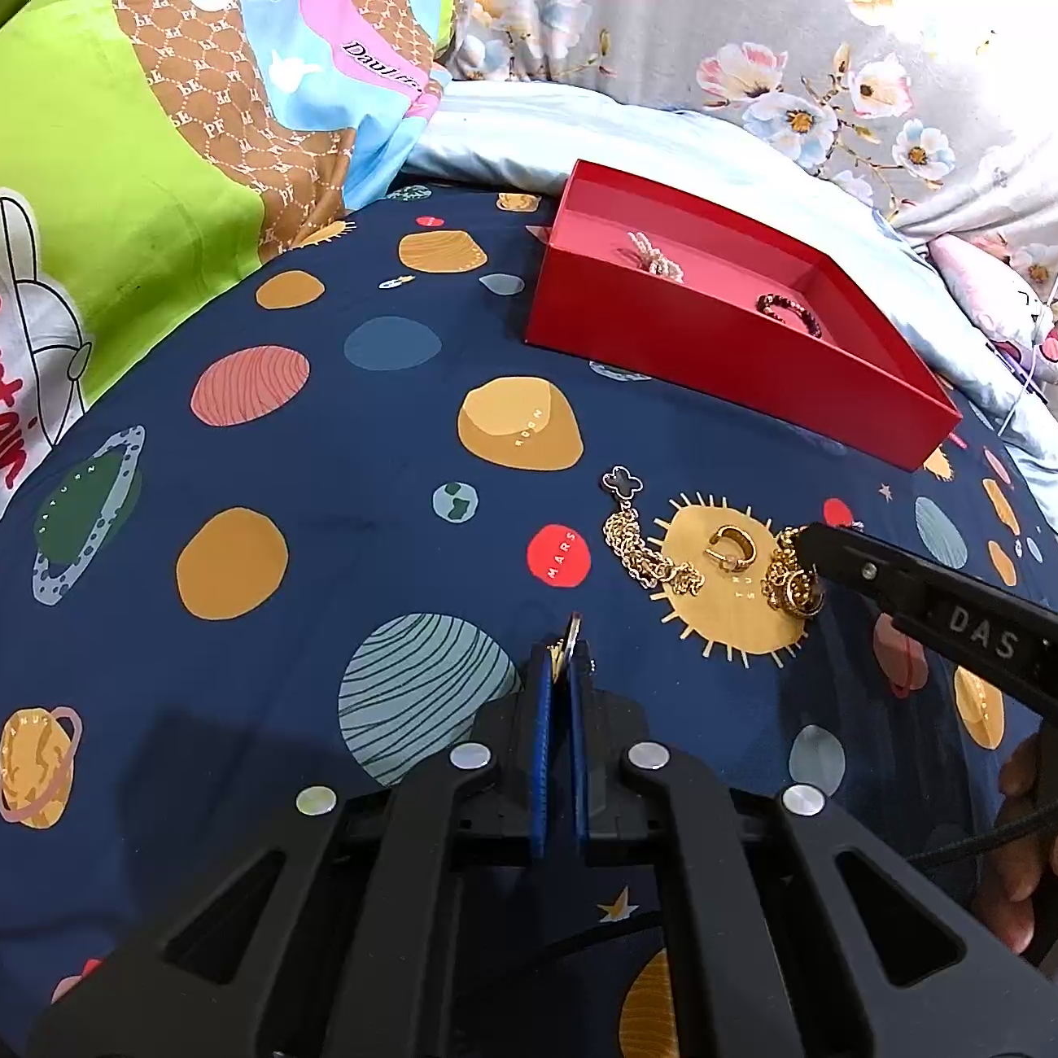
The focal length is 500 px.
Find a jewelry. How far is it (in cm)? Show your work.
Pixel: (650, 567)
Endpoints: (602, 478), (677, 594)
Size in pixels = sqrt((677 - 602)^2 + (594 - 478)^2) = 138 px
True size: about 4.7 cm
Depth = focal length * true size / size in pixels = 500 * 4.7 / 138 = 17.0 cm
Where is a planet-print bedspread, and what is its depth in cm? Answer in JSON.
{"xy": [271, 574], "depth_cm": 12.0}
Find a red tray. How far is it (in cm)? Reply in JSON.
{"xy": [859, 387], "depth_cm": 20.6}
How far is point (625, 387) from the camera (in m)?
0.21
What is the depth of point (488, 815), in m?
0.07
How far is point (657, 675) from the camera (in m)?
0.14
